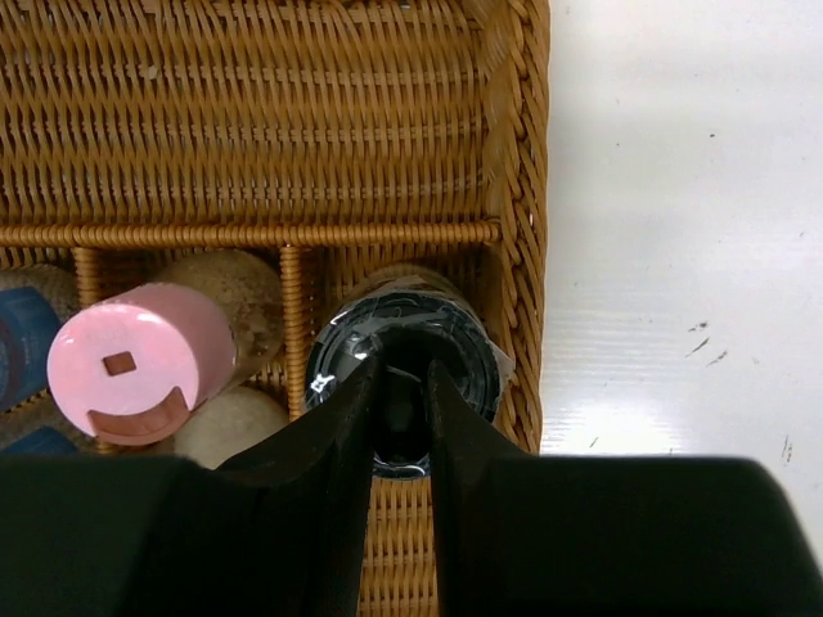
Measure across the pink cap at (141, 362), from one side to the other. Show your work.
True span ≈ 4.5 cm
Edges: (116, 297), (170, 434)
Apparent span = √((170 - 116)² + (434 - 297)²) = 147 px
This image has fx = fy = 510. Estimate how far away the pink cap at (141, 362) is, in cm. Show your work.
Distance from the camera = focal length · true span / apparent span = 510 · 4.5 / 147 = 15.6 cm
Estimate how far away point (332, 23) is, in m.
0.235
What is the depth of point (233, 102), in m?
0.241
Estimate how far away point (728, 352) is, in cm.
28.4
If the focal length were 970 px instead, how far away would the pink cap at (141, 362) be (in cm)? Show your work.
Distance from the camera = focal length · true span / apparent span = 970 · 4.5 / 147 = 29.7 cm
